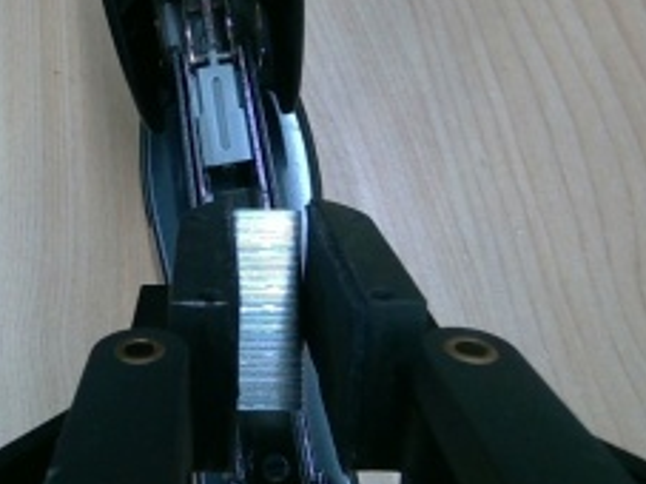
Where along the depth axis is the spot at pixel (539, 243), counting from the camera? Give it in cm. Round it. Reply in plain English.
From the lens, the spot at pixel (539, 243) is about 20 cm away.
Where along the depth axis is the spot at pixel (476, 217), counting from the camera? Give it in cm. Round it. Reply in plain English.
From the lens, the spot at pixel (476, 217) is about 20 cm away.
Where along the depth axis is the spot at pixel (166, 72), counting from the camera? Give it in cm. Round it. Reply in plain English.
From the lens, the spot at pixel (166, 72) is about 16 cm away.
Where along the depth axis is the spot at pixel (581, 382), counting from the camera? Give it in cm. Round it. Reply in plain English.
From the lens, the spot at pixel (581, 382) is about 19 cm away.
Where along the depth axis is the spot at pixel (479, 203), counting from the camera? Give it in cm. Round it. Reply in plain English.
From the lens, the spot at pixel (479, 203) is about 20 cm away.
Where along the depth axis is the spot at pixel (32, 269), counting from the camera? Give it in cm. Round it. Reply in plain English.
From the lens, the spot at pixel (32, 269) is about 18 cm away.
